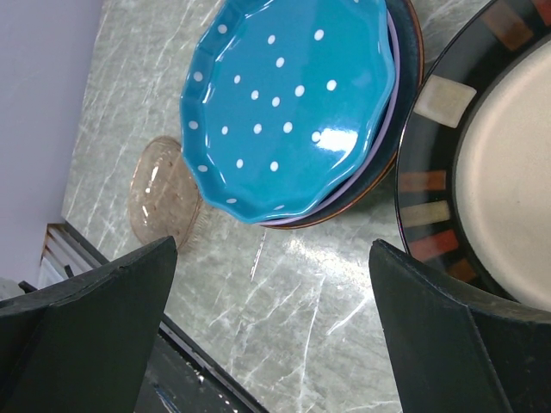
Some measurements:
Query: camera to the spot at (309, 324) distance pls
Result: approx. 305 mm
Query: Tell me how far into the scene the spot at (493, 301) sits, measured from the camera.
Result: approx. 81 mm
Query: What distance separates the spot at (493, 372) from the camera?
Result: approx. 61 mm
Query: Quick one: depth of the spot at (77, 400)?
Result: approx. 82 mm
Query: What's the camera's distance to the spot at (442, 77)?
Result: approx. 190 mm
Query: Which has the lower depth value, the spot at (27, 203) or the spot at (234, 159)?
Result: the spot at (234, 159)
